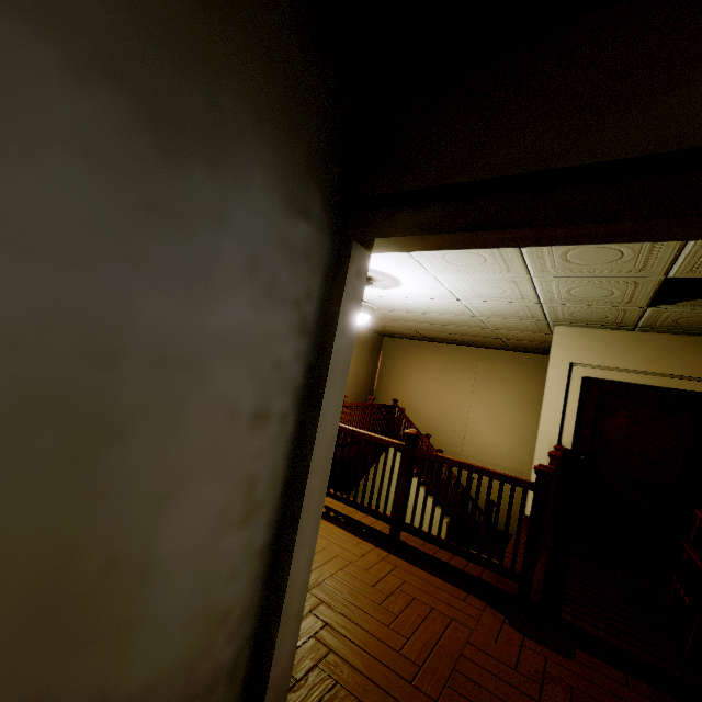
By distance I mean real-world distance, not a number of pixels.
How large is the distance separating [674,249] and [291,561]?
3073mm

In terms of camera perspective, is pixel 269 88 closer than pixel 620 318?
Yes

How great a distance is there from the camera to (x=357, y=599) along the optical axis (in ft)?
8.09

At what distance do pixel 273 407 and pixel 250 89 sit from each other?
1.04 m

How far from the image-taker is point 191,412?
3.43ft

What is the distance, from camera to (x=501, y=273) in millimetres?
3506

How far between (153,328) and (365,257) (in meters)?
0.94

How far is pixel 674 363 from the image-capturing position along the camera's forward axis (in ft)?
14.6

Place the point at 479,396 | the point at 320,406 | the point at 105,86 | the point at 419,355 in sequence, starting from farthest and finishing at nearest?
the point at 419,355, the point at 479,396, the point at 320,406, the point at 105,86

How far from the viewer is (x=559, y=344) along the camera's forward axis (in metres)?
5.17

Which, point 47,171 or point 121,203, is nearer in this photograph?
point 47,171

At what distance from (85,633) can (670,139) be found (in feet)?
6.43

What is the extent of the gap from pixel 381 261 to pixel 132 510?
3347 millimetres

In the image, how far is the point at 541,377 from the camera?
8367 mm

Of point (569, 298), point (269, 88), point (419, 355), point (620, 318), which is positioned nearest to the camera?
point (269, 88)

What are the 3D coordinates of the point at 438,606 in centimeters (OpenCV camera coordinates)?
(64, 186, 257)

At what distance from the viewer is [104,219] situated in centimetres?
81

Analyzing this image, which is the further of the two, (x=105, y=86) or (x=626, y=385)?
(x=626, y=385)

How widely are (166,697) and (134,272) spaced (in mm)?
1292

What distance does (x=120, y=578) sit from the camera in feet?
3.06

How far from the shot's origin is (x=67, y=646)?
852 mm

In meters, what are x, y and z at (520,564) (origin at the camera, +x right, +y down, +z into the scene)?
(1.68, 2.11, 3.48)

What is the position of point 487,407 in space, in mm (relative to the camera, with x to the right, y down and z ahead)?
(3471, 1436, 8922)
